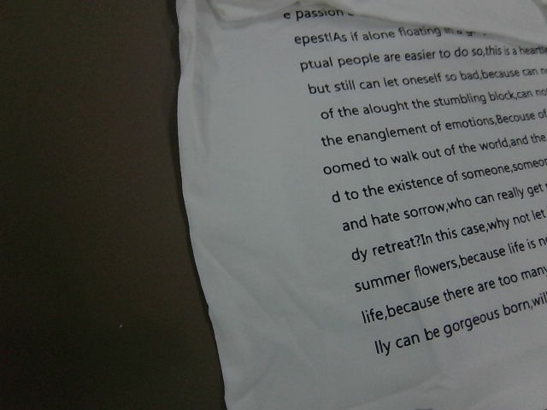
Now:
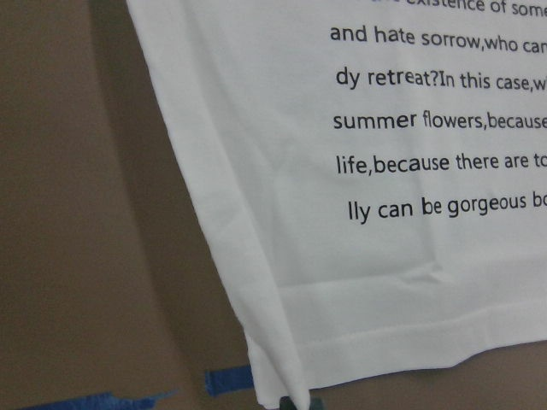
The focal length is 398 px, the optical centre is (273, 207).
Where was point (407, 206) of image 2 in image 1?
[415, 336]
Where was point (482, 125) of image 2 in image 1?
[457, 265]
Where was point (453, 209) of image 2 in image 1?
[448, 331]
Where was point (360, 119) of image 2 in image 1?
[372, 281]
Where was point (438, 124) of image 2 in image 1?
[426, 272]
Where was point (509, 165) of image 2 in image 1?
[482, 289]
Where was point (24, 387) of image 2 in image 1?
out of view
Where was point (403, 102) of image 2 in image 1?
[399, 263]
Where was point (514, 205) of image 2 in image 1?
[490, 317]
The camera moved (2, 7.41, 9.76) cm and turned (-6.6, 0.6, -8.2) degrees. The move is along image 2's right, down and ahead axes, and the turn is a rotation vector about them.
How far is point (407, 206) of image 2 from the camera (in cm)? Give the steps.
In image 1: (415, 336)
Lens distortion: small
With the camera's turn undone = (415, 336) rotated by (6.6, -0.6, 8.2) degrees = (390, 304)
Shift in y = 304 - 206 = 98 px
Pixels from centre = 304 - 207 = 97 px
Depth = (focal length · move down - pixels from centre · move ahead) / shift = (398 · 7.41 - 97 · 9.76) / 98 = (2949.18 - 946.72) / 98 = 2002.46 / 98 = 20.4 cm
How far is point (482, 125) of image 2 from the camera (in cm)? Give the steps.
In image 1: (457, 265)
Lens distortion: small
With the camera's turn undone = (457, 265) rotated by (6.6, -0.6, 8.2) degrees = (443, 244)
Shift in y = 244 - 125 = 119 px
Pixels from centre = 244 - 207 = 37 px
Depth = (focal length · move down - pixels from centre · move ahead) / shift = (398 · 7.41 - 37 · 9.76) / 119 = (2949.18 - 361.12) / 119 = 2588.06 / 119 = 21.7 cm
